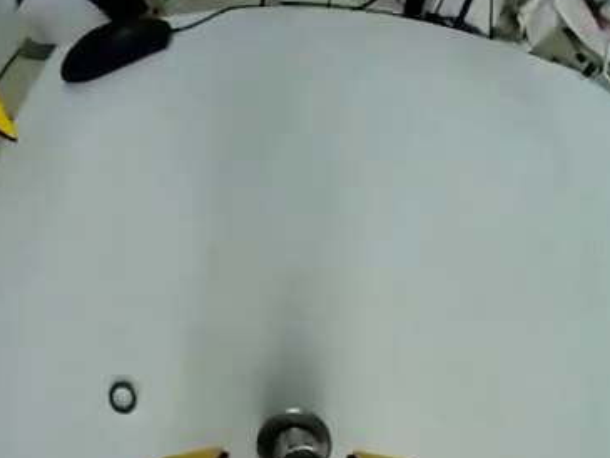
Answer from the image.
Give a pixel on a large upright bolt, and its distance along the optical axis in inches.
column 293, row 447, 4 inches
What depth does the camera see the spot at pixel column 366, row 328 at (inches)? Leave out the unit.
7
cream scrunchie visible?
no
